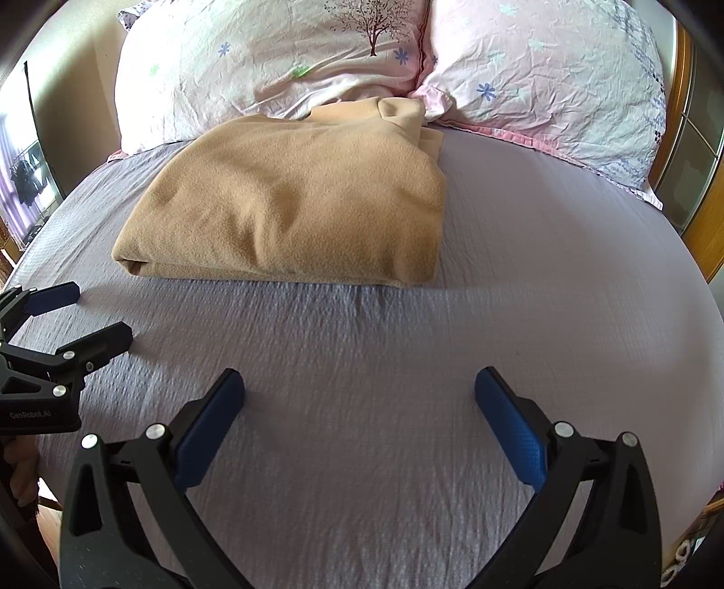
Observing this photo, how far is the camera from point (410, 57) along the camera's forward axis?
0.973 ft

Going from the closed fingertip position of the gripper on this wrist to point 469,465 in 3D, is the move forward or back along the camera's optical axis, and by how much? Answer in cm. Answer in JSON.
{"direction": "back", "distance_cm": 2.5}

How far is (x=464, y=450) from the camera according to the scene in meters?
0.11

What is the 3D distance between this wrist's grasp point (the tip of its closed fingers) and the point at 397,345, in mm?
24

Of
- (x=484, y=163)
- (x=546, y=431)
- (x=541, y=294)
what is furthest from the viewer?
(x=484, y=163)

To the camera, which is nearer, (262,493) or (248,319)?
(262,493)

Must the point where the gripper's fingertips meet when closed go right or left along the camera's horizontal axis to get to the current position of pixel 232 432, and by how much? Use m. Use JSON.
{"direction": "left", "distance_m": 0.064}

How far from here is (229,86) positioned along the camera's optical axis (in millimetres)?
280

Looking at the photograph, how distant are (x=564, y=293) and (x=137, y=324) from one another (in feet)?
0.99

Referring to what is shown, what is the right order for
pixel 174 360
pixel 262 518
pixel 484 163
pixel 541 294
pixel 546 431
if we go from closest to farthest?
1. pixel 546 431
2. pixel 262 518
3. pixel 174 360
4. pixel 541 294
5. pixel 484 163

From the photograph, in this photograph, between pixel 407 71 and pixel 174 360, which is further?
pixel 407 71

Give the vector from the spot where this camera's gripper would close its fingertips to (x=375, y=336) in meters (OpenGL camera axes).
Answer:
(0.005, 0.015, -0.017)

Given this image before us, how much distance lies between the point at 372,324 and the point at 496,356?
71 mm

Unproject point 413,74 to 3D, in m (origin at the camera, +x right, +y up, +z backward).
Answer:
(0.076, 0.332, -0.318)

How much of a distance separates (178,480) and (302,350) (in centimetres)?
9.4

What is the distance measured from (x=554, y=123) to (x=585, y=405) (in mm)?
400

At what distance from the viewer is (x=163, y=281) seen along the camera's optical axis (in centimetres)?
17.0

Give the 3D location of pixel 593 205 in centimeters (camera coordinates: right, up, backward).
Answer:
(29.3, 11.5, -25.1)

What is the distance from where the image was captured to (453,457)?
0.11 meters

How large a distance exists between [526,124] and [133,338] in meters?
0.52

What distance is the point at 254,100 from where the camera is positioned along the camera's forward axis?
304mm

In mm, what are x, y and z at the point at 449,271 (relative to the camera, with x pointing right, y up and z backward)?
(56, 16, -175)

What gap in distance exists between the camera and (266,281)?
0.554 ft

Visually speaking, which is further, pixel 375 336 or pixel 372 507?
pixel 375 336

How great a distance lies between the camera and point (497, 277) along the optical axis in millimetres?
172

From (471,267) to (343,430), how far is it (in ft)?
0.42

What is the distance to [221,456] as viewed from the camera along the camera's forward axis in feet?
0.34
